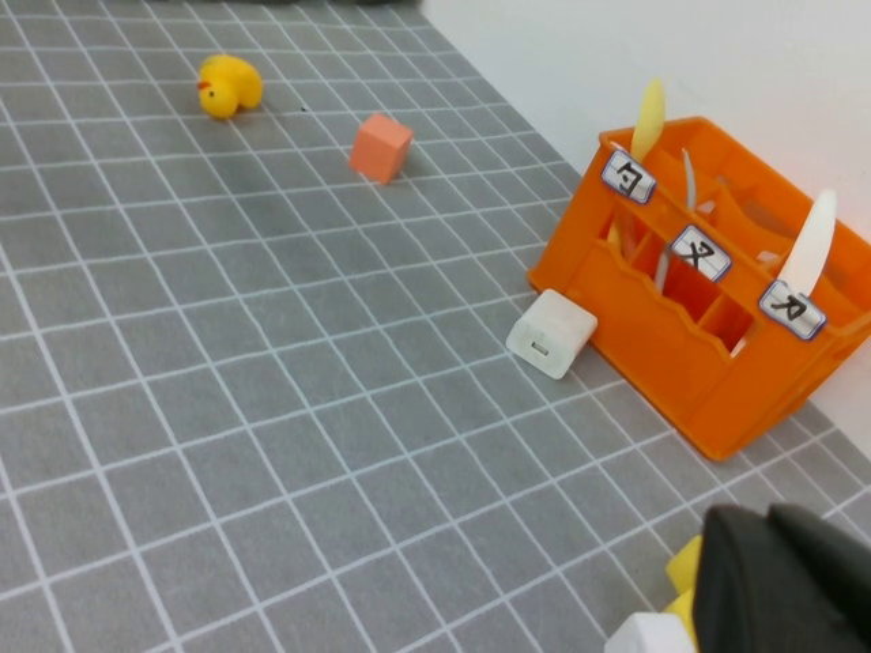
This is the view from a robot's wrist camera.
Compared to the yellow duck, is the orange cube @ (383, 143) more to the left or to the right in this photo?

Right.

In terms of the image's left and right, which way does the yellow duck go to reach the white cube @ (554, 329)?

Right.

From what you can see, is the yellow duck narrow enough to fit between fingers opened to 10 centimeters?

Yes.

Is the white cube @ (554, 329) under 2.5 centimeters across?

No.

To land on the yellow duck, should the white cube @ (554, 329) move up or down on screen?

Up.

